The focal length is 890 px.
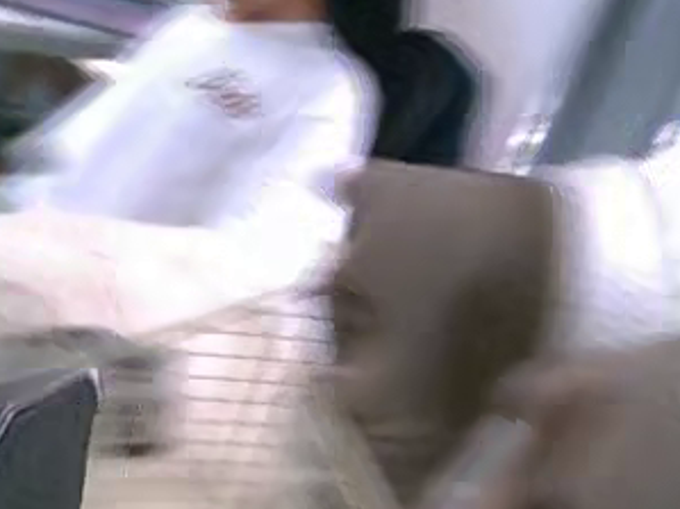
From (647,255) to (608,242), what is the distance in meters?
0.013

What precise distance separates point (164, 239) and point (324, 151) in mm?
278

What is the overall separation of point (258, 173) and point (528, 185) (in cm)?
72.6

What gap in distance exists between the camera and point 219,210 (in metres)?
0.999

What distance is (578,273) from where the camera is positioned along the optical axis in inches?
10.59

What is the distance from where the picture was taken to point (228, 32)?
1053mm

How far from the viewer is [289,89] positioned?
1.020 metres

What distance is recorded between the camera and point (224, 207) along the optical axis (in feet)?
3.268

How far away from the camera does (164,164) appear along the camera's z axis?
3.360 feet

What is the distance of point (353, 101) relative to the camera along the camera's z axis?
1028 mm

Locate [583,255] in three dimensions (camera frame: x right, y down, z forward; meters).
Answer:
(0.072, 0.000, 0.267)

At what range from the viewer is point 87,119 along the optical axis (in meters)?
1.050

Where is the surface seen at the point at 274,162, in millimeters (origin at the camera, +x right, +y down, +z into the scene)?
(-73, -100, 992)

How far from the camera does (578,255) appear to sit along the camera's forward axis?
269 mm

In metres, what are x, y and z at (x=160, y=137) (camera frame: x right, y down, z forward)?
(-0.204, -0.132, 1.027)

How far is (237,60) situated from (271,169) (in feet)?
0.462
